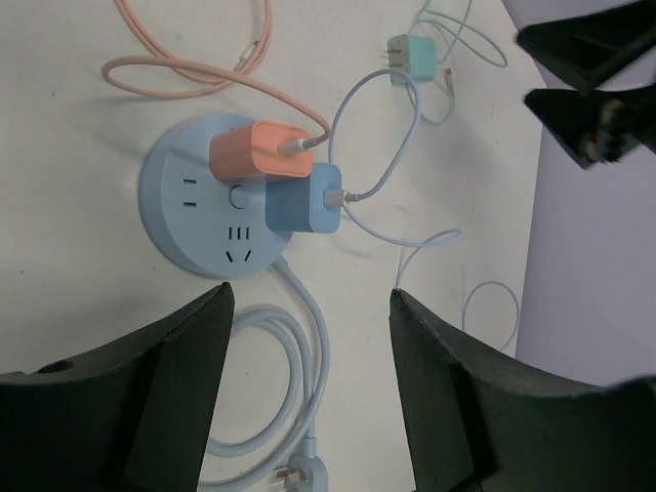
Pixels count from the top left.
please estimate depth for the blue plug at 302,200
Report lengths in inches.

~9.4 inches

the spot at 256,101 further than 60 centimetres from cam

no

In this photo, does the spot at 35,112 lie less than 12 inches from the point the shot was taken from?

yes

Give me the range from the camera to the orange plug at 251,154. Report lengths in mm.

~203 millimetres

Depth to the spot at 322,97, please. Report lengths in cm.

~33.5 centimetres

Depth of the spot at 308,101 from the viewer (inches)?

~12.8 inches

